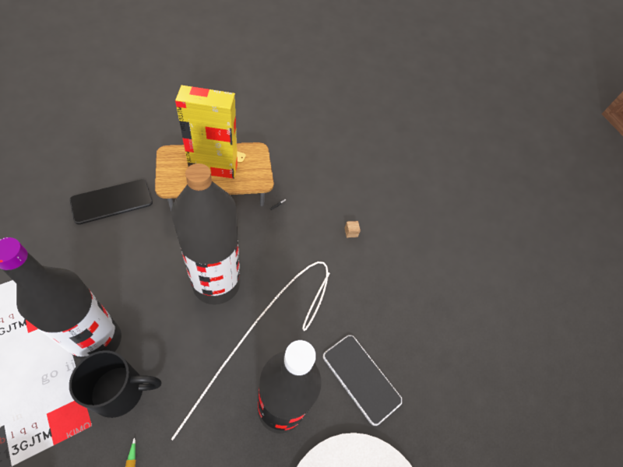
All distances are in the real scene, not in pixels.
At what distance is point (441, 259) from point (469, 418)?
12.08 inches

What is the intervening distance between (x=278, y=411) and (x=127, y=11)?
1219 millimetres

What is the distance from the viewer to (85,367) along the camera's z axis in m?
0.57

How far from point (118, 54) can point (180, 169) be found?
501mm

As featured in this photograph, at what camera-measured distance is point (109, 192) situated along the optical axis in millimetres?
814

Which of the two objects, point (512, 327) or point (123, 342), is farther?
point (512, 327)

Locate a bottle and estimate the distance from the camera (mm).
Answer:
[208, 236], 531 mm

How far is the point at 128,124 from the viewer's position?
3.055 feet

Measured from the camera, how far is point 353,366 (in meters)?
0.69

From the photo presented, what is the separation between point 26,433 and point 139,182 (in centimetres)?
47.7

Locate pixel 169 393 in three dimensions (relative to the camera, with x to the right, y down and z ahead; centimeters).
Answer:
(-22.7, 25.5, 63.6)

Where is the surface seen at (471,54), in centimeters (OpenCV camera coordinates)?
(51.5, -57.8, 128.3)

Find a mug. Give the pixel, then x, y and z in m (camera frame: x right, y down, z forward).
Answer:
(106, 382), at (-0.324, 0.235, 0.629)

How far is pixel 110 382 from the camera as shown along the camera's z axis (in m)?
0.63

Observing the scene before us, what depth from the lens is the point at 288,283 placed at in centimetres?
76.2

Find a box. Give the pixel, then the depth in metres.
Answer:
[209, 128], 0.695 metres

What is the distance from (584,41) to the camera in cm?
142.1

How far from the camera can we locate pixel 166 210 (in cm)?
81.9

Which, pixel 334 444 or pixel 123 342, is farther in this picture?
pixel 123 342

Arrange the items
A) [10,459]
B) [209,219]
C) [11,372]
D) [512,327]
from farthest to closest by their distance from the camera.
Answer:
1. [512,327]
2. [11,372]
3. [10,459]
4. [209,219]
